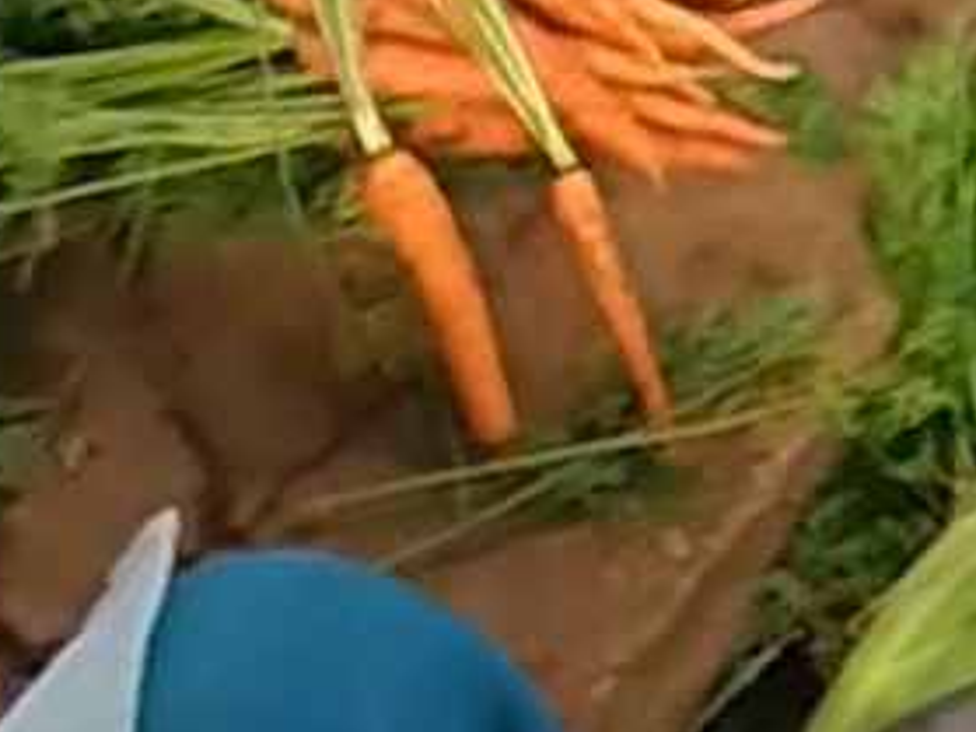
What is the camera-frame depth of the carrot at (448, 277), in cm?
68.2
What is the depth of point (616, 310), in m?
0.684
